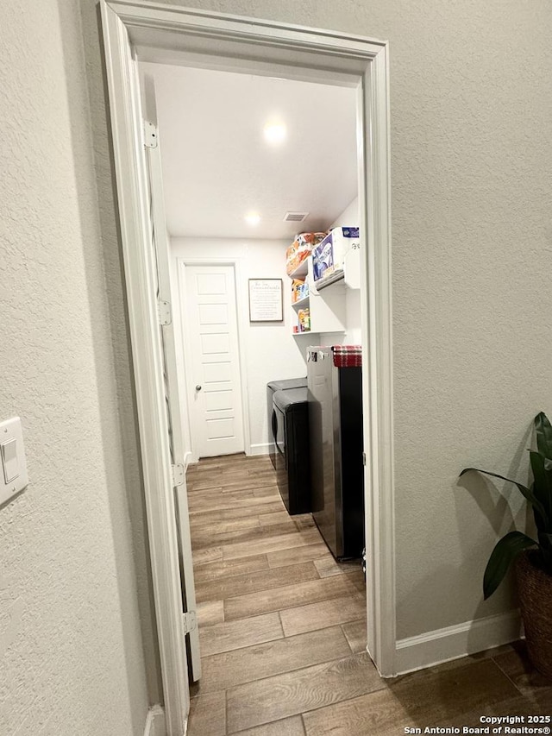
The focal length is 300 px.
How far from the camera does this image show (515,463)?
1220 millimetres

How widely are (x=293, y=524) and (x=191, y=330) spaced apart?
2267mm

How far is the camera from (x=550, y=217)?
1157 millimetres

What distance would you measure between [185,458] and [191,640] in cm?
68

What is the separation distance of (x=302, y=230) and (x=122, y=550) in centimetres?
312

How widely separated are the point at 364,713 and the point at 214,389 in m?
2.84

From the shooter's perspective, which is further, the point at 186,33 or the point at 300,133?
the point at 300,133

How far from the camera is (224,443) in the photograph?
359 centimetres

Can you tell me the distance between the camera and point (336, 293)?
8.68 feet

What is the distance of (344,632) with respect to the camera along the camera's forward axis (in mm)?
1372

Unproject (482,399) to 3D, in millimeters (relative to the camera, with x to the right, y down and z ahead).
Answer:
(816, 123, 1170)

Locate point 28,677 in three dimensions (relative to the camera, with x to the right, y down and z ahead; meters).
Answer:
(-0.37, 0.47, 0.45)

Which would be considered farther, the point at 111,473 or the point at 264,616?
the point at 264,616

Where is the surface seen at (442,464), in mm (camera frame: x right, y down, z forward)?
(649, 378, 1157)

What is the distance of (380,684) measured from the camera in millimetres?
1159

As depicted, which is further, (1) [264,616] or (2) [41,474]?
(1) [264,616]

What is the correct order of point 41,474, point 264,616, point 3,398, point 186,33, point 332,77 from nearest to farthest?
point 3,398, point 41,474, point 186,33, point 332,77, point 264,616

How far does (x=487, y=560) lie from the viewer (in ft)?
4.06

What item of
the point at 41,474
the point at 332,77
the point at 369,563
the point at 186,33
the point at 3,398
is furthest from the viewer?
the point at 369,563

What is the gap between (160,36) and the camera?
33.6 inches

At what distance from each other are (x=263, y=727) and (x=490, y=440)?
134 cm

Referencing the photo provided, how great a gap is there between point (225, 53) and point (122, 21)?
285 millimetres

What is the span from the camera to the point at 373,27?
956mm
